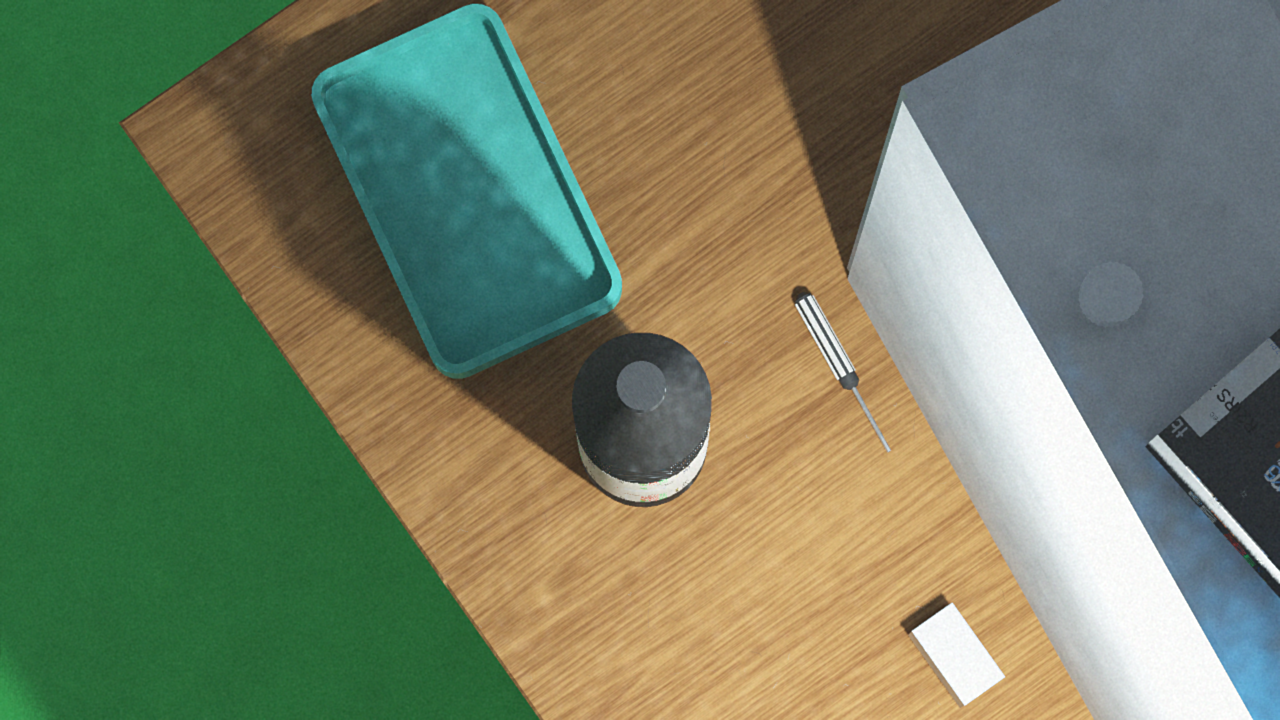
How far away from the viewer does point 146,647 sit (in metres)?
3.552

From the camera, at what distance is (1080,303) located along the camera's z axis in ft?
6.867

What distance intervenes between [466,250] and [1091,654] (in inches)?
20.67

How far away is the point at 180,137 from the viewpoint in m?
2.737

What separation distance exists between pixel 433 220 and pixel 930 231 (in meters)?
0.564

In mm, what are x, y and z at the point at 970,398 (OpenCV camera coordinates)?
(205, 24, 2449)

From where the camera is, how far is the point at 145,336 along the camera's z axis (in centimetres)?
359.0

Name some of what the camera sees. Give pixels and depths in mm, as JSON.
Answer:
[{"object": "tray", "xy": [467, 191], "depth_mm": 2728}, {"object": "cap", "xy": [1110, 294], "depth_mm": 2078}]

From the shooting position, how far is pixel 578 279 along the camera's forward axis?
107.08 inches

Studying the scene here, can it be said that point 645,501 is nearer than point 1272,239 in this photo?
No

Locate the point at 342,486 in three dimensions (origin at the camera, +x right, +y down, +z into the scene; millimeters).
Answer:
(-269, 114, 3570)

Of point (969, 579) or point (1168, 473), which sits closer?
point (1168, 473)

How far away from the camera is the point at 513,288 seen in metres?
2.719

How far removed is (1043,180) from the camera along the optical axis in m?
2.105

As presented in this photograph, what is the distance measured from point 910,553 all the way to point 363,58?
506 millimetres

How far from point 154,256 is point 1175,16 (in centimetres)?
165.5

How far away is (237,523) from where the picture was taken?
3.566 m

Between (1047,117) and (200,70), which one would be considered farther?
(200,70)
